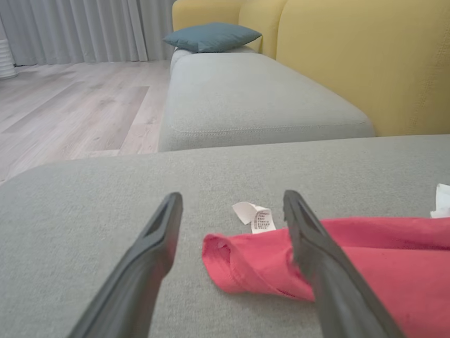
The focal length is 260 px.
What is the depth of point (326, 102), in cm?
71.3
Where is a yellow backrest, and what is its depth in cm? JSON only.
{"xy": [419, 43], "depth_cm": 57.1}
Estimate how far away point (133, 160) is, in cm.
41.5
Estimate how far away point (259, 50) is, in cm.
179.0
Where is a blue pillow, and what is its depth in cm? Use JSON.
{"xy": [213, 37], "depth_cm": 155.9}
